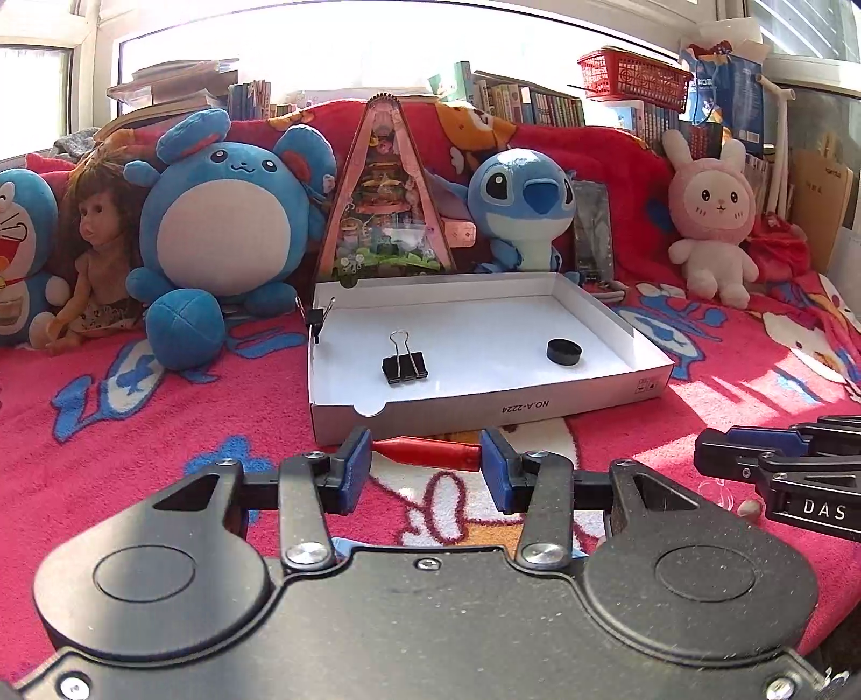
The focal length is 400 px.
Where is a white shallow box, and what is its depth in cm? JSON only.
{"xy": [651, 377], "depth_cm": 30.3}
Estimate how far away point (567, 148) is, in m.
0.556
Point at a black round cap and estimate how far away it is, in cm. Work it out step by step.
Location: (564, 352)
Opposite edges: (546, 347), (580, 356)
Apparent size = sqrt((580 - 546)^2 + (356 - 347)^2) = 35 px
True size ≈ 3.3 cm
Depth = focal length * true size / apparent size = 400 * 3.3 / 35 = 37.7 cm
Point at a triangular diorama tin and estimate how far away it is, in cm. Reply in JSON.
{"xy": [385, 204], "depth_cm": 44.8}
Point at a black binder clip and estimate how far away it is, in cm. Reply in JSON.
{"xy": [404, 365], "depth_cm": 32.9}
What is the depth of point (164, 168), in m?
0.345
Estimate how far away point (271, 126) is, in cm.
41.7
